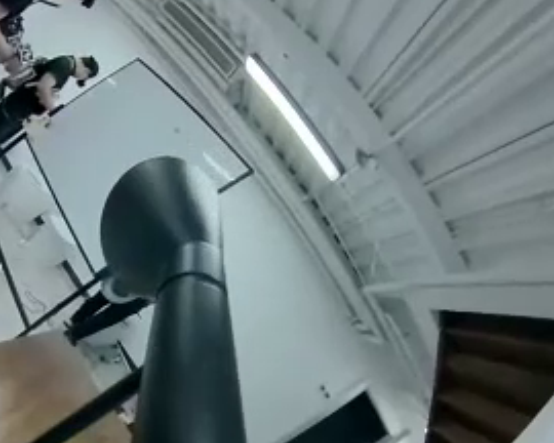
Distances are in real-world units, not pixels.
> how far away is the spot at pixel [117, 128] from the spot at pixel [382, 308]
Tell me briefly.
approx 3.04 m
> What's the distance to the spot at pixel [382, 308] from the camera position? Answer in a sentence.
I'd say 3.36 m.
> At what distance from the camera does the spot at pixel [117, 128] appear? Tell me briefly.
Estimated at 1.71 m.
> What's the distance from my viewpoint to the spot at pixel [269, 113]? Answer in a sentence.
It's about 3.78 m away.
